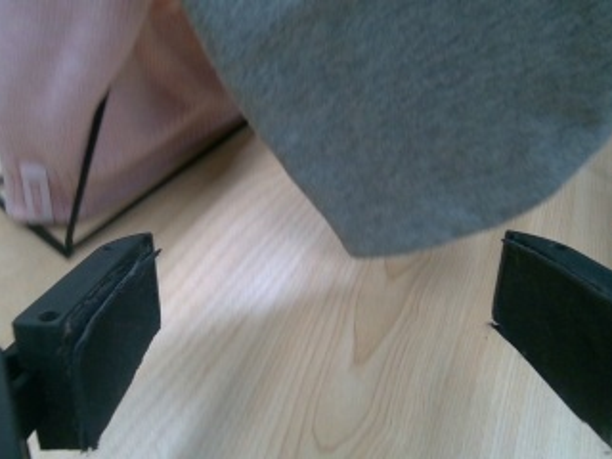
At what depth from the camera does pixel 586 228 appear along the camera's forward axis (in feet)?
1.002

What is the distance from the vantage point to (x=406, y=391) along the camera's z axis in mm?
194

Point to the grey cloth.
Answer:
(431, 115)

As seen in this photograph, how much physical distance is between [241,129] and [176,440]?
201mm

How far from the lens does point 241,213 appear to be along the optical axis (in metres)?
0.239

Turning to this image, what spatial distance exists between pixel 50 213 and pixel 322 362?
0.487ft

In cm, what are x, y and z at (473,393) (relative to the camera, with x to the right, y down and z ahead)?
(7.9, 7.8, 20.1)

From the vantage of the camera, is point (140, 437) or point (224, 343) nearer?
point (140, 437)

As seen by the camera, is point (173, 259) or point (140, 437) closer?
point (140, 437)

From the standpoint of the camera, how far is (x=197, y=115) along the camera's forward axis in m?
0.238

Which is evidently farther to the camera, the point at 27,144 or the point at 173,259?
the point at 173,259

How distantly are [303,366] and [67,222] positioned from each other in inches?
5.44

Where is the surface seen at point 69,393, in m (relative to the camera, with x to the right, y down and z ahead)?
(-0.037, 0.026, 0.062)

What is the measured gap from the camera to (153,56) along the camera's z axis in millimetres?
187

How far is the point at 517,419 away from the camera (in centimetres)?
19.7

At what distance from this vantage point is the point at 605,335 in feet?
0.222

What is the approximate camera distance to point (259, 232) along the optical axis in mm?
233

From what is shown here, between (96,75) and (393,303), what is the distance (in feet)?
0.570
